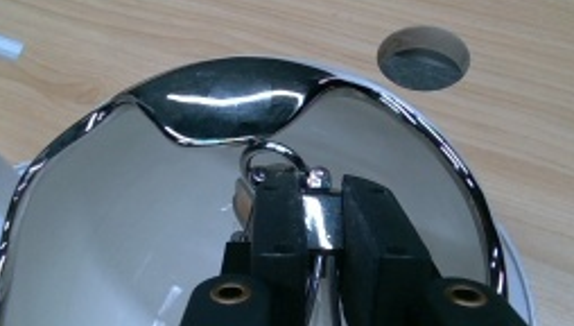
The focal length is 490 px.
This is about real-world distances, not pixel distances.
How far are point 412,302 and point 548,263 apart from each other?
158 mm

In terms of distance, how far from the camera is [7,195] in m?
0.212

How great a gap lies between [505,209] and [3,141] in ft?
0.880

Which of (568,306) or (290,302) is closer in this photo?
(290,302)

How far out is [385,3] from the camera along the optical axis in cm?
30.8

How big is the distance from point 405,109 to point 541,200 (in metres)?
0.133

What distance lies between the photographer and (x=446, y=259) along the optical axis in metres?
0.117

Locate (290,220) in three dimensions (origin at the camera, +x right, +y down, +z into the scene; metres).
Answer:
(0.001, 0.011, 0.091)

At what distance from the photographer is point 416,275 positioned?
0.252 feet

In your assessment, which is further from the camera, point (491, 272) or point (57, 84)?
point (57, 84)

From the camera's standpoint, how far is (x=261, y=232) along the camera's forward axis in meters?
0.087

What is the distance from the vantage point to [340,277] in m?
0.103

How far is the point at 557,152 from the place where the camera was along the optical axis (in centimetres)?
23.6

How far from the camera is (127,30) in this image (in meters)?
0.320

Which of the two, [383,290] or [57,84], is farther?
[57,84]

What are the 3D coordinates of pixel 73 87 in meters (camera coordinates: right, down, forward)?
(-0.128, -0.045, 0.297)

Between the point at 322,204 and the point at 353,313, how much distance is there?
0.033 m
